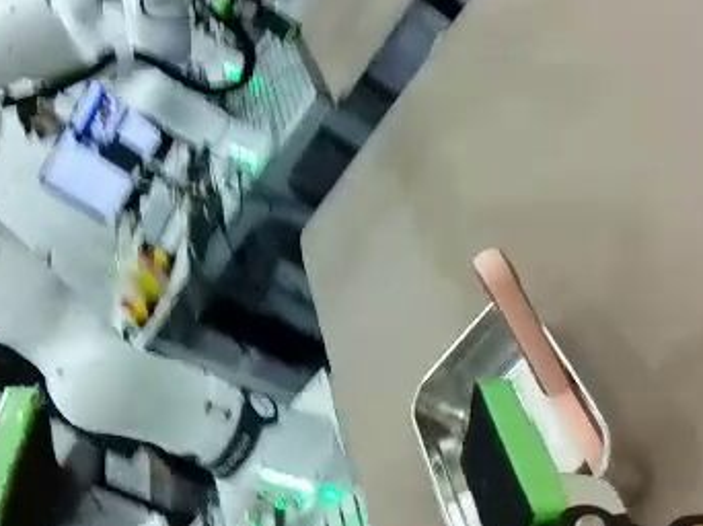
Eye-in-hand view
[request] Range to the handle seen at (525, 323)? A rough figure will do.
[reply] In camera coordinates, the handle seen at (525, 323) has a depth of 42cm.
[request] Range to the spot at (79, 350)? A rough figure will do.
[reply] In camera coordinates, the spot at (79, 350) has a depth of 82cm.
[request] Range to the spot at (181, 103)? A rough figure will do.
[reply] In camera coordinates, the spot at (181, 103) has a depth of 190cm.
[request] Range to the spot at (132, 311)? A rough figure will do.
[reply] In camera coordinates, the spot at (132, 311) has a depth of 206cm.
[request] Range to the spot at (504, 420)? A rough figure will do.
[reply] In camera coordinates, the spot at (504, 420) has a depth of 12cm.
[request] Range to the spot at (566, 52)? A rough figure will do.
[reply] In camera coordinates, the spot at (566, 52) has a depth of 70cm.
